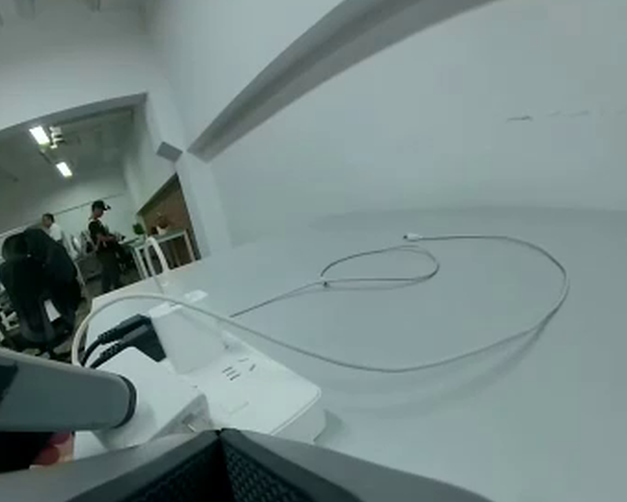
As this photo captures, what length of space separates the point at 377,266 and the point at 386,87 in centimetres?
88.6

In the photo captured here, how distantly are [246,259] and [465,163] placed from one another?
0.773m

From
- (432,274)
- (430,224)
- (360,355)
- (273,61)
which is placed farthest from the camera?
(273,61)

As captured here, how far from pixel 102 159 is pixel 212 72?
13.205 ft

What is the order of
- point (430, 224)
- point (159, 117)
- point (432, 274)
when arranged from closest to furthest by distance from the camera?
point (432, 274)
point (430, 224)
point (159, 117)

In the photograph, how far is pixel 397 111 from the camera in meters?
1.037

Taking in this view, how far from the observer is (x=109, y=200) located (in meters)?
4.236

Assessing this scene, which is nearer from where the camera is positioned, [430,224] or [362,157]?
[430,224]

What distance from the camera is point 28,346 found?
121.5 centimetres

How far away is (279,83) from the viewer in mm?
1440

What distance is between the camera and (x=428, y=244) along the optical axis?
526 millimetres

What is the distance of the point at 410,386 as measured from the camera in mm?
188

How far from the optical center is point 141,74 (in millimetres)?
2148

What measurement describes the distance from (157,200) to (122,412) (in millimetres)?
4691

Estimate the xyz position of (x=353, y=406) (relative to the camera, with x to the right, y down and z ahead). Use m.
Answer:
(0.032, 0.105, 0.177)

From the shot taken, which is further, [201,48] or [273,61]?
[201,48]

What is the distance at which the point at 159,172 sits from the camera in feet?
11.430

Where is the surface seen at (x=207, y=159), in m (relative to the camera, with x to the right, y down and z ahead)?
(-0.965, -0.902, 2.487)

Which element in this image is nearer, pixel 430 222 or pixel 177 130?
pixel 430 222

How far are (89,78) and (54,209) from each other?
3.259 m

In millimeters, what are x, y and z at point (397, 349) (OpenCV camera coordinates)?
(76, 83, 237)

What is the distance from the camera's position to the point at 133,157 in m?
4.121

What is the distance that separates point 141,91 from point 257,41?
168.8 cm
